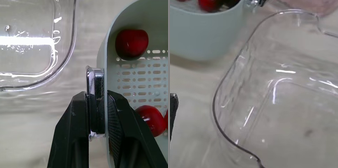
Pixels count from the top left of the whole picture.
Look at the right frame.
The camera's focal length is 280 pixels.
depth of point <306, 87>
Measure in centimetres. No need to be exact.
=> 29cm.
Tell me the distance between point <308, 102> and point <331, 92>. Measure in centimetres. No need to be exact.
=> 3cm.
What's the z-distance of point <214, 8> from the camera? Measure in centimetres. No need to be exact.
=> 31cm.
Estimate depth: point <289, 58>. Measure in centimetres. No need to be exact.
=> 31cm.
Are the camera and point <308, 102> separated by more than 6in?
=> Yes.
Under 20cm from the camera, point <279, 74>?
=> No.
